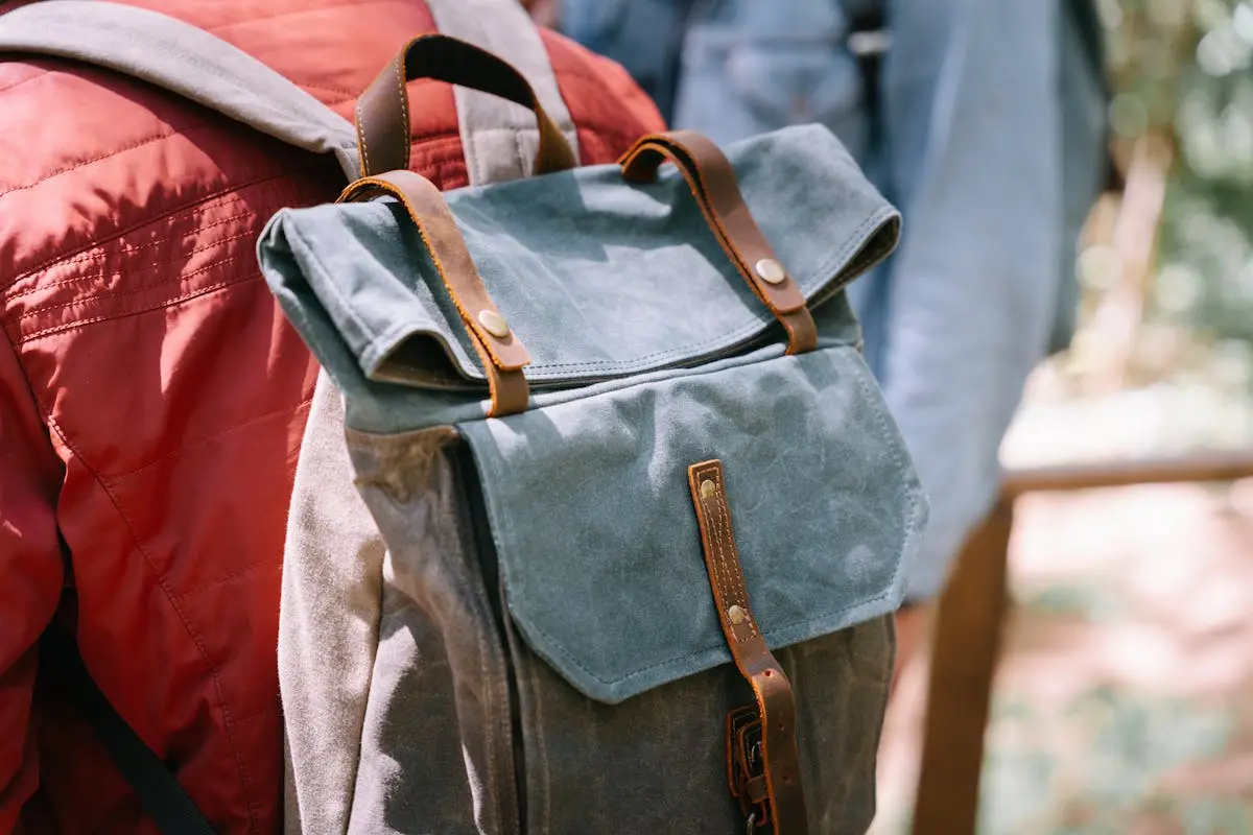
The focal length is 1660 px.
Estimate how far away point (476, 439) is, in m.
0.753
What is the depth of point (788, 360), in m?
0.865
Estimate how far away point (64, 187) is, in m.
0.774
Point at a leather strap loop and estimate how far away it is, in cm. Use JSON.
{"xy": [458, 283], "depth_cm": 78.0}
